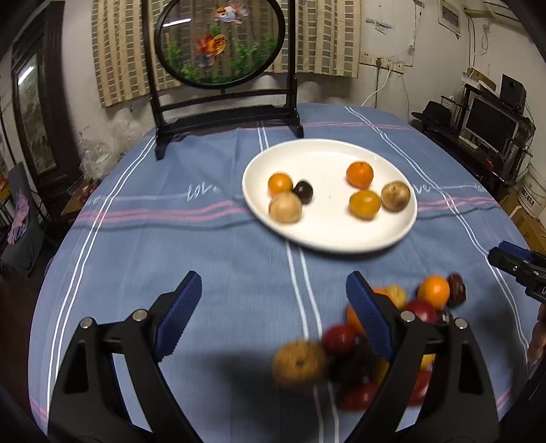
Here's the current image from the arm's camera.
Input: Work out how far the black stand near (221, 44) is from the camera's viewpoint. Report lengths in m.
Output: 0.345 metres.
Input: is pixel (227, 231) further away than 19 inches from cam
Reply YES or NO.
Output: NO.
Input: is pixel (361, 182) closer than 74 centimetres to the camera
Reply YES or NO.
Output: YES.
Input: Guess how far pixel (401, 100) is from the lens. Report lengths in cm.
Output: 103.4 centimetres.
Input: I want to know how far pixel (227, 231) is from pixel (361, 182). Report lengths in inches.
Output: 8.2 inches.
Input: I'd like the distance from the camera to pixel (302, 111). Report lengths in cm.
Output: 59.0 centimetres.
